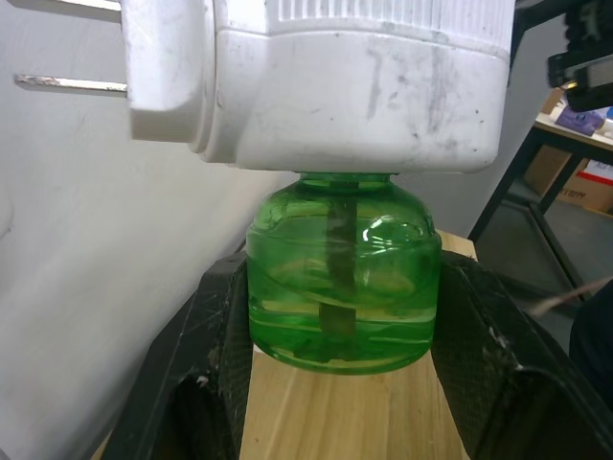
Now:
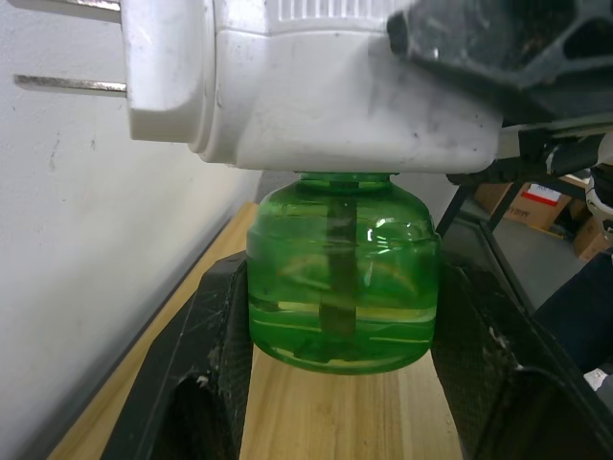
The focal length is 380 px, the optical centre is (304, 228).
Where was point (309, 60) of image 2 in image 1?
moved
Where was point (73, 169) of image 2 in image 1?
[143, 145]
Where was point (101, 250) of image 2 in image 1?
[166, 224]
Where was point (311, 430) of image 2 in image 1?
[366, 399]
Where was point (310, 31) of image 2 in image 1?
moved
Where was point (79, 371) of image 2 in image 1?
[147, 337]
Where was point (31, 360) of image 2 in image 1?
[109, 324]
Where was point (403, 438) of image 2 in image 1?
hidden
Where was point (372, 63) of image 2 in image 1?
moved
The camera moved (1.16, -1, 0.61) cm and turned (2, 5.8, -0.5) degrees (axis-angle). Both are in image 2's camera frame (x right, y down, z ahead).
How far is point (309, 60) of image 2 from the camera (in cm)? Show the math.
In image 1: it moved, so can't triangulate
Estimated depth ≈ 5.7 cm
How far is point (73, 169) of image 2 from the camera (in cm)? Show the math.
In image 1: (143, 145)
Lens distortion: small
With the camera's turn undone = (143, 145) rotated by (-2, -5.8, 0.5) degrees = (98, 153)
Disparity in x = 98 − 73 = 25 px
Pixels from centre = 98 − 304 = -206 px
Depth = (focal length × move right − pixels from centre × move ahead) / disparity = (380 × 1.16 − (-206) × 0.61) / 25 = (440.8 − (-125.66)) / 25 = 566.46 / 25 = 22.7 cm
